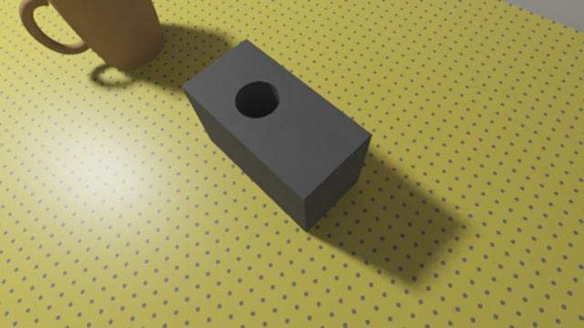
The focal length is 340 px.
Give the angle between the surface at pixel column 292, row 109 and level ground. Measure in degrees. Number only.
0
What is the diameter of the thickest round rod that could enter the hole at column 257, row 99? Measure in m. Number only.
0.030
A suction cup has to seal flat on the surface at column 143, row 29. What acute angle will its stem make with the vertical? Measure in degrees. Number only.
86
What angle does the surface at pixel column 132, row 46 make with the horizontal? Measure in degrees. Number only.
84
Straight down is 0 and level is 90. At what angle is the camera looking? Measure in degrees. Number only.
26
